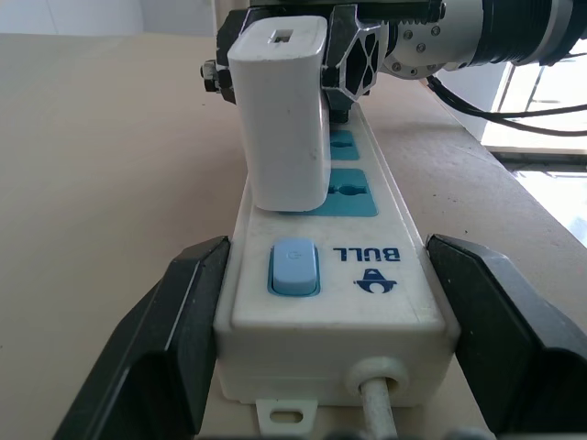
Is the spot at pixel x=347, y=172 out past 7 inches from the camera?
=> no
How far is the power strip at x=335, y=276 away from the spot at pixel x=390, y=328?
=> about 0.8 inches
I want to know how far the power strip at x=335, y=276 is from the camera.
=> about 3.8 inches
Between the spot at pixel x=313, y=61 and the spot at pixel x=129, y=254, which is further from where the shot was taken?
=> the spot at pixel x=129, y=254
